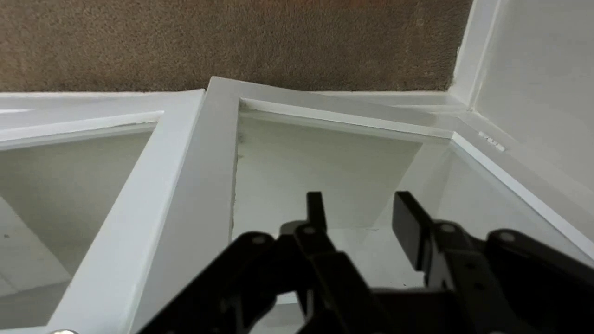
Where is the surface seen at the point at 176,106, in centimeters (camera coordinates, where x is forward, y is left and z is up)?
(53.3, 19.2, 9.8)

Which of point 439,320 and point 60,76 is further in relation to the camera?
point 60,76

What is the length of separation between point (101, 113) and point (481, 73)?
0.700m

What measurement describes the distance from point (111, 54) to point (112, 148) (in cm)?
17.7

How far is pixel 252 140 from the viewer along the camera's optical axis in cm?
63.8

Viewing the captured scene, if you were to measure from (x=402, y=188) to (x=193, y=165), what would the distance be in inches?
21.93

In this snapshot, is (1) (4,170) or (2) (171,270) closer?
(2) (171,270)

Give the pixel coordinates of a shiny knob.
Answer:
(63, 331)

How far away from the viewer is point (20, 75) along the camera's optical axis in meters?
0.631

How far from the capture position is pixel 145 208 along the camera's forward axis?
31.1 centimetres

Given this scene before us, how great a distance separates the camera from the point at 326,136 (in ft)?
2.140

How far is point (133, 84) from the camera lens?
2.183ft

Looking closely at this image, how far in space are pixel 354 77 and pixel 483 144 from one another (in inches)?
11.17

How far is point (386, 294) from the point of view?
0.095 m

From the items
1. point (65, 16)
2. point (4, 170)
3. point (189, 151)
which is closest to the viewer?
point (189, 151)

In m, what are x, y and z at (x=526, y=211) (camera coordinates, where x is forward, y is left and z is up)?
(0.463, -0.310, -0.058)

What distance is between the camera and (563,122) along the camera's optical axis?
0.509 meters

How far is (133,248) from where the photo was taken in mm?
267
